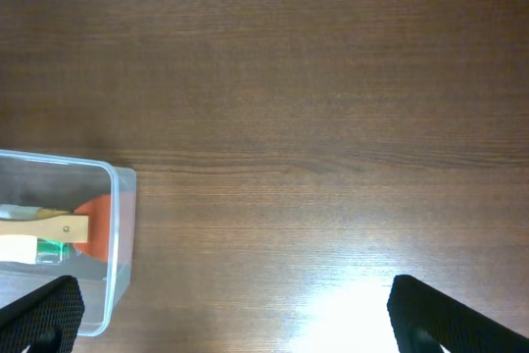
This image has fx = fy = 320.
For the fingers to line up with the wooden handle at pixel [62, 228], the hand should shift 0.206 m to the left.
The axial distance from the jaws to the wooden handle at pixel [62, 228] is 0.250 m.
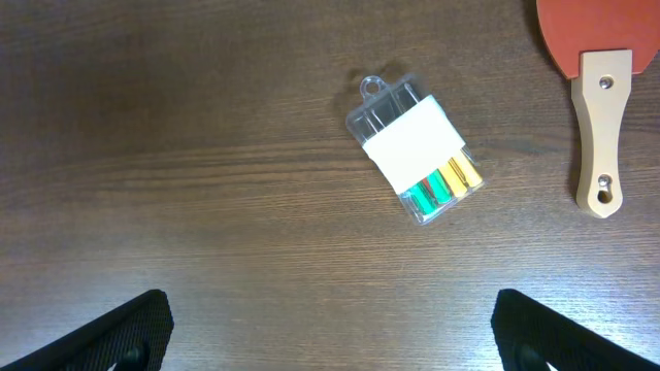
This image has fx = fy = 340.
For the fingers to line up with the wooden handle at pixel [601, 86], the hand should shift 0.216 m to the right.
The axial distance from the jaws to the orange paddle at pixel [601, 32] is 0.217 m.
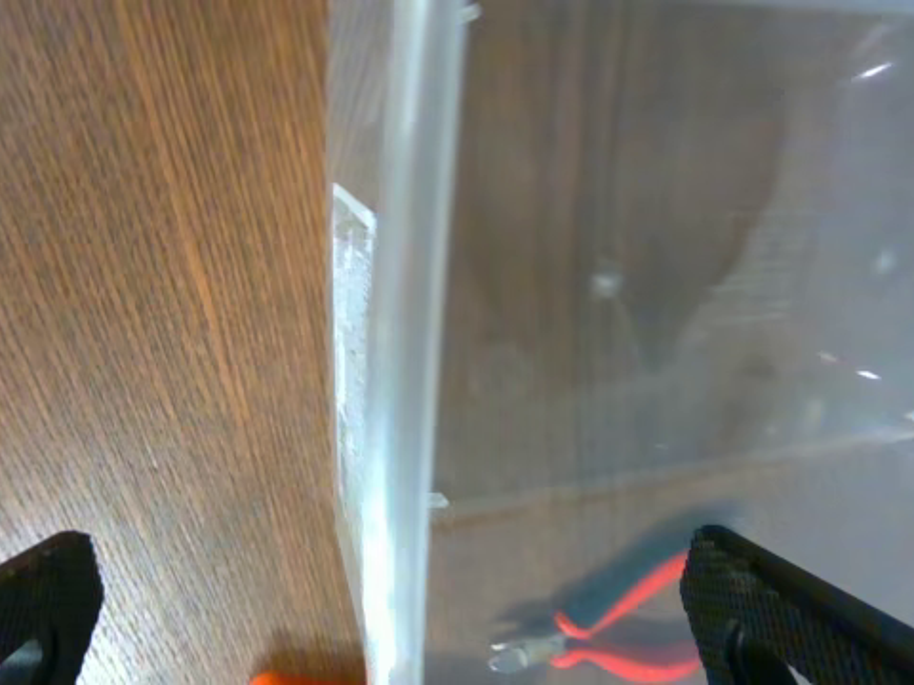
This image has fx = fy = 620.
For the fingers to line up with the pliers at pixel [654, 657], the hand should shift 0.112 m to the right.
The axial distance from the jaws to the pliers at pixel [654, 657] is 0.108 m.
